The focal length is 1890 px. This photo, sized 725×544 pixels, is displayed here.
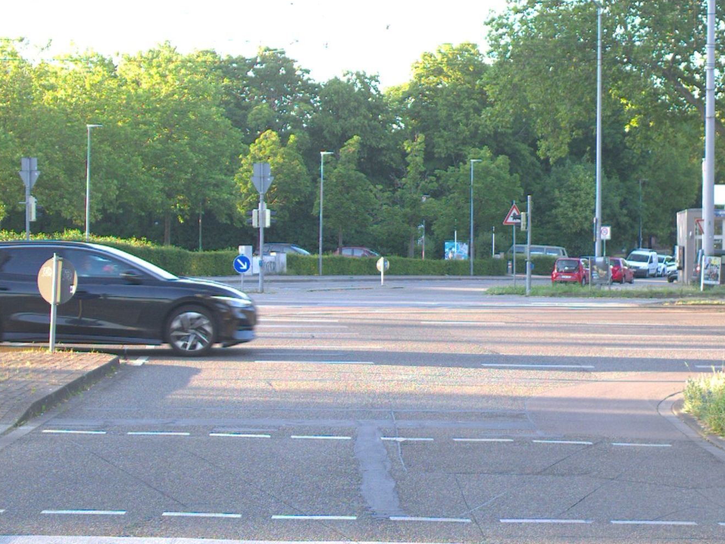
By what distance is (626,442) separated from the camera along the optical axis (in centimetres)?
1645

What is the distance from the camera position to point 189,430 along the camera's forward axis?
16252 millimetres

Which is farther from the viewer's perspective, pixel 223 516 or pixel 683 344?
pixel 683 344

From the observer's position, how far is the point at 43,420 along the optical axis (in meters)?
16.7

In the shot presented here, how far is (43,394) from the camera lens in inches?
708

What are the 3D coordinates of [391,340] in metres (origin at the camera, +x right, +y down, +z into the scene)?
(0.46, 1.06, 29.70)

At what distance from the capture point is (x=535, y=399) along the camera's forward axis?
20338 millimetres

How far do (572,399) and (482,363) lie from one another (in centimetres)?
512

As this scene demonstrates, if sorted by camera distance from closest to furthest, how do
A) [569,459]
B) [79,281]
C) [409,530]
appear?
[409,530] < [569,459] < [79,281]

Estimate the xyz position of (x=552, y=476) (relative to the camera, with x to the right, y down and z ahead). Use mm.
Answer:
(1411, 1511, 14000)

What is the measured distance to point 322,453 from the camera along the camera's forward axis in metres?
14.9

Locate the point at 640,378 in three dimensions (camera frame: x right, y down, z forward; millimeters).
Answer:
(3540, 1343, 23987)

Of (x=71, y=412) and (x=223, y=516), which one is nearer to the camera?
(x=223, y=516)

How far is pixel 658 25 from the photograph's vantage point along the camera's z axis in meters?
63.7

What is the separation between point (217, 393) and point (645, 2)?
46196mm

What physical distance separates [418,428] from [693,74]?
186 feet

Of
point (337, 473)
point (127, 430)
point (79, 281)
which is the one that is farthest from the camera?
point (79, 281)

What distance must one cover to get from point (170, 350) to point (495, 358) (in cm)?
456

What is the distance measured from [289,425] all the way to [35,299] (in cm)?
996

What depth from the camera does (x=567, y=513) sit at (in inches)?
470

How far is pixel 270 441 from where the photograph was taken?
1564 centimetres

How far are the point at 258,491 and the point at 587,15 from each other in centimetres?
5473

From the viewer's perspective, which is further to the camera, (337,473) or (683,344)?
(683,344)
